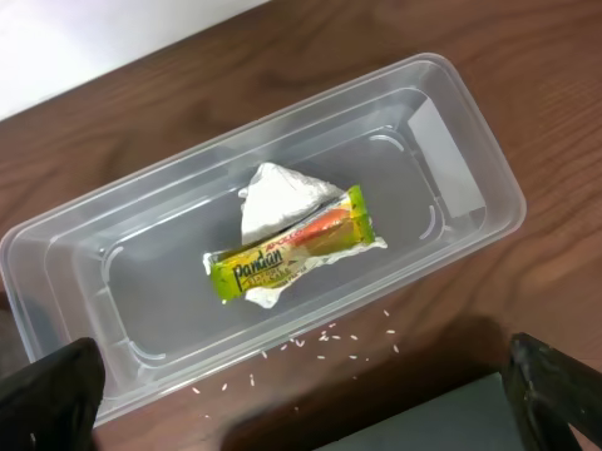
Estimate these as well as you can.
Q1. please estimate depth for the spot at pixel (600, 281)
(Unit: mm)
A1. 358mm

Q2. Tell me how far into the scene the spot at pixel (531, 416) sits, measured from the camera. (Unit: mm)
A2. 86mm

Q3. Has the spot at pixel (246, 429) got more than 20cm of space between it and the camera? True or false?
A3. true

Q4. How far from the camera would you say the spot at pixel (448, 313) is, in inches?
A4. 13.9in

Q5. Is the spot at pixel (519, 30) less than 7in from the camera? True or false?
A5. false

